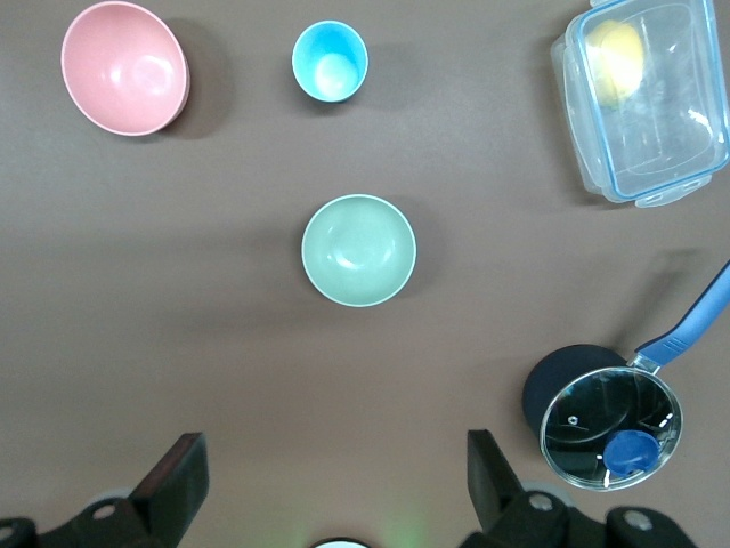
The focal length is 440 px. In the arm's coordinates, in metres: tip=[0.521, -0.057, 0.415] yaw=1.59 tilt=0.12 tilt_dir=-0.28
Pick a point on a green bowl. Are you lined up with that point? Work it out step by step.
Green bowl: at (358, 242)
Going straight down, the gripper lands at: (367, 248)
Offset right in the picture ≈ -0.011 m
Offset up in the picture ≈ 0.008 m
Picture right, in the arm's axes = (cos(yaw), sin(yaw)) = (cos(1.59), sin(1.59)) = (-0.019, 1.000)
Picture up, in the arm's axes = (-sin(yaw), cos(yaw)) = (-1.000, -0.019)
Move = offset right × picture right + offset up × picture up = -0.011 × (-0.019, 1.000) + 0.008 × (-1.000, -0.019) = (-0.008, -0.011) m
Target = tip + move = (0.521, -0.057) + (-0.008, -0.011) = (0.513, -0.068) m
Length of the move = √((-0.008)² + (-0.011)²) = 0.014 m
Lined up (within 0.02 m)? 0.014 < 0.02, so yes
